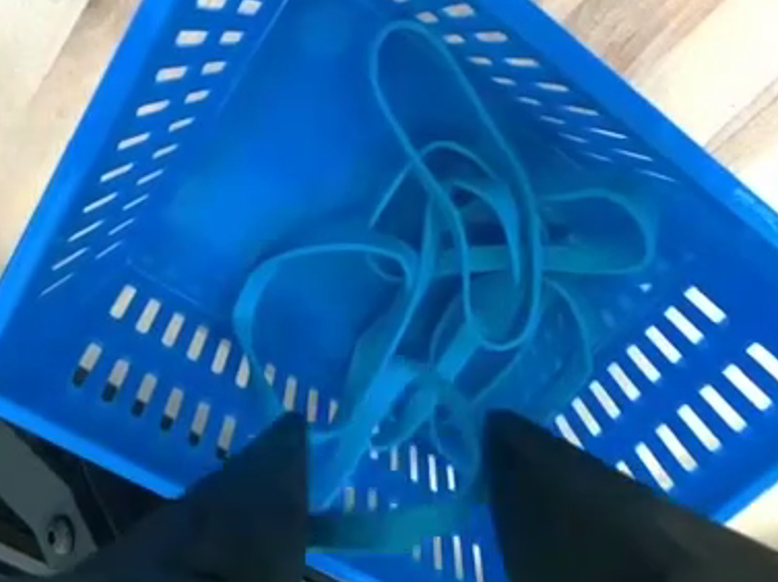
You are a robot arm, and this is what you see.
so is the blue slotted plastic tray located at (195, 335) left of the tool tip or what
Yep
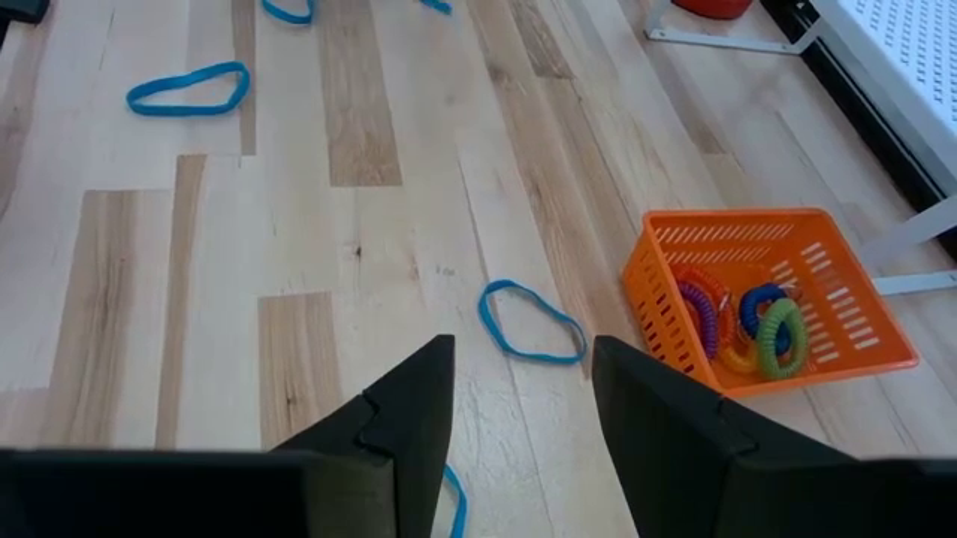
so is the orange tray located at (763, 299) left of the tool tip or what
Nope
